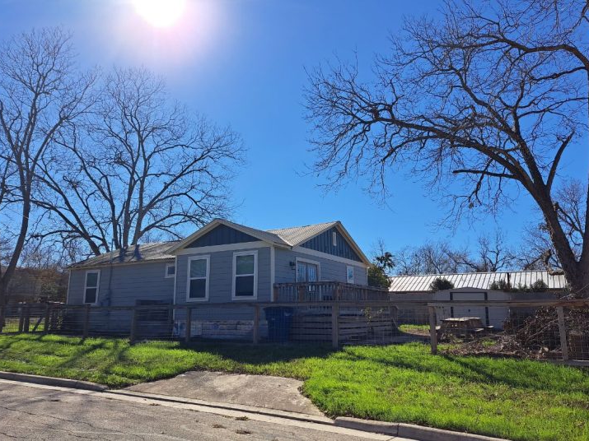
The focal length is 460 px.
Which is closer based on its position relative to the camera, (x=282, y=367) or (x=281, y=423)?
(x=281, y=423)

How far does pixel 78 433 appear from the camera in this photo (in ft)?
18.4

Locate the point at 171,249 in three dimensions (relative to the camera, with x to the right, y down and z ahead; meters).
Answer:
(-4.55, 1.09, 17.07)

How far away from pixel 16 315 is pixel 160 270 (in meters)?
6.59

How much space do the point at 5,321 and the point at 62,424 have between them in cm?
1746

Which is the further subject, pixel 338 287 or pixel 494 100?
pixel 338 287

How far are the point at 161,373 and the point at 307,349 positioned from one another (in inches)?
142

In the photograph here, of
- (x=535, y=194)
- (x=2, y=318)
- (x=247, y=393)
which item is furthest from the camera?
(x=2, y=318)

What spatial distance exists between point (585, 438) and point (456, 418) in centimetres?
139

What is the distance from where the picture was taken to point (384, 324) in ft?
52.3

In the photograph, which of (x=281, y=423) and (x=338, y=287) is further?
(x=338, y=287)

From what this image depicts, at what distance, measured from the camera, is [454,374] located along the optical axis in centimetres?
816

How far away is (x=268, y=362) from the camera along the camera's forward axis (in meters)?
10.3

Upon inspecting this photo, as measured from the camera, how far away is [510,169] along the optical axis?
1263 cm

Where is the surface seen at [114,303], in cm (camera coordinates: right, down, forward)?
(-800, 369, 2053)

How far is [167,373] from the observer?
983 cm

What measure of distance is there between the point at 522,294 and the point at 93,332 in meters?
23.3

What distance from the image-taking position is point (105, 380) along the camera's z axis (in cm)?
941

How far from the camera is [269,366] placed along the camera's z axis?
981cm

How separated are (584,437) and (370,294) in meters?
13.1

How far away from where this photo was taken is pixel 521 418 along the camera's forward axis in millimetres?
5801

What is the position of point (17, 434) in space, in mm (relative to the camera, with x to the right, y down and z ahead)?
(-3325, 2569, 5550)

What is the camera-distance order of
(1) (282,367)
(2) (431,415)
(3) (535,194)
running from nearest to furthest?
(2) (431,415) < (1) (282,367) < (3) (535,194)
